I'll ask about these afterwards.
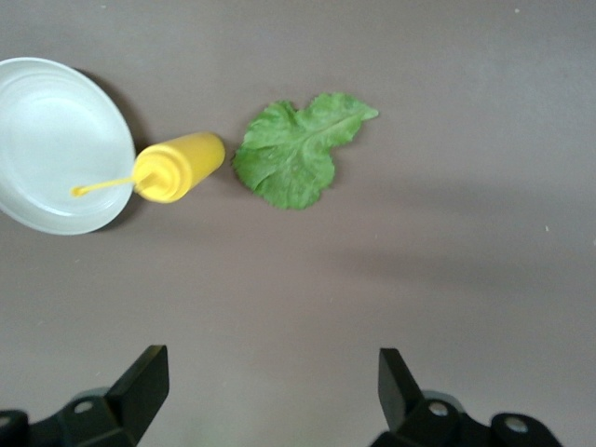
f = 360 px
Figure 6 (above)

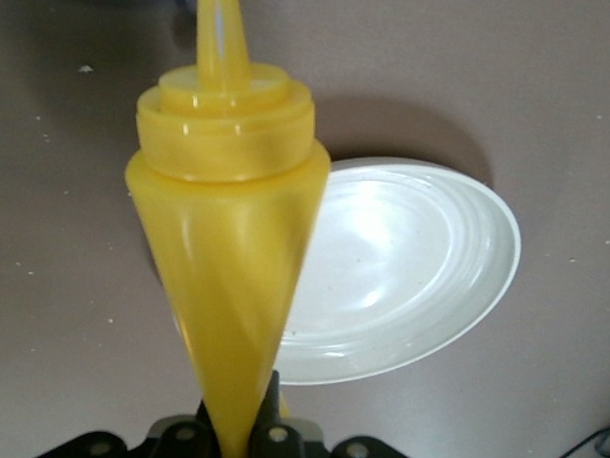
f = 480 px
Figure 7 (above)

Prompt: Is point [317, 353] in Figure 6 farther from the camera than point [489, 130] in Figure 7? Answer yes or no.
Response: yes

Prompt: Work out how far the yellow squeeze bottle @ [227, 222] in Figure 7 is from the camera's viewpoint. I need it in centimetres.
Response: 10.6

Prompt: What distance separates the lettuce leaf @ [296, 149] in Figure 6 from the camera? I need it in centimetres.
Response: 40.7

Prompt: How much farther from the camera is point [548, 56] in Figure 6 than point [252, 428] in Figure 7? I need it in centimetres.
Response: 25.7

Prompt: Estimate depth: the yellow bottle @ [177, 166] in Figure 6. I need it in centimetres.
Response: 28.8

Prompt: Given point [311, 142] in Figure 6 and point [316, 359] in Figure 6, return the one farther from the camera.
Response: point [316, 359] in Figure 6

